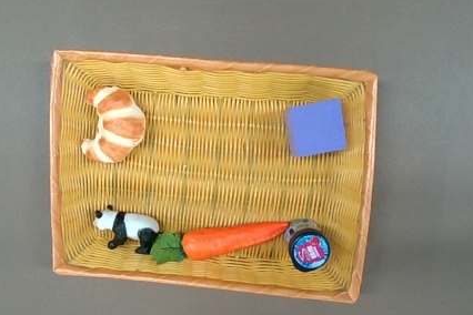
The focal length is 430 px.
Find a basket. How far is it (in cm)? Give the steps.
Location: (213, 164)
Edges: (51, 164), (371, 187)
Span in pixels = sqrt((371 - 51)**2 + (187 - 164)**2) = 321 px
Real span ~ 39.6 cm
Distance = focal length * real span / span in pixels = 430 * 39.6 / 321 = 53.0 cm
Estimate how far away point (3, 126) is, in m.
0.598
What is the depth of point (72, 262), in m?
0.570
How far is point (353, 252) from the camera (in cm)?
53.3
